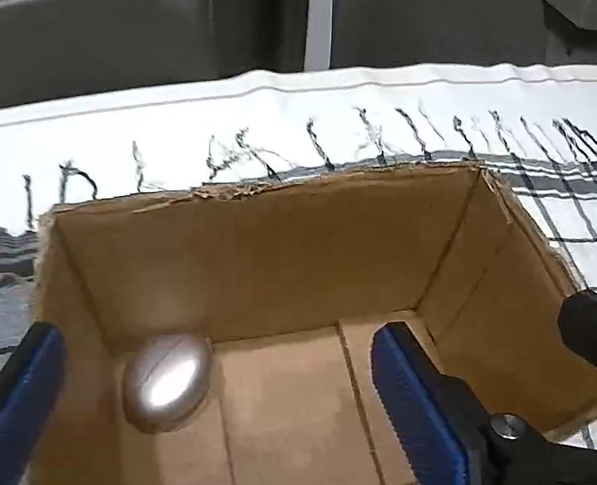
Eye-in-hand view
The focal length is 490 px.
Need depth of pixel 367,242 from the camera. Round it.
0.27 meters

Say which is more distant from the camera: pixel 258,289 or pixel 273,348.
pixel 273,348

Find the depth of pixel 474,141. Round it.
0.50 meters

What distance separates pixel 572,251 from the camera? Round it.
0.41 meters

